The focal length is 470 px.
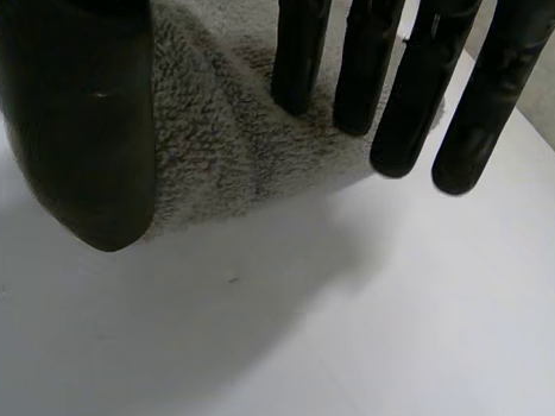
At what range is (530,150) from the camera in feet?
1.627

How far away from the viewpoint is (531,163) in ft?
1.542

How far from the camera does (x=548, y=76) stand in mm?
548

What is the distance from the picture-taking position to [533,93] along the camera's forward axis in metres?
0.562
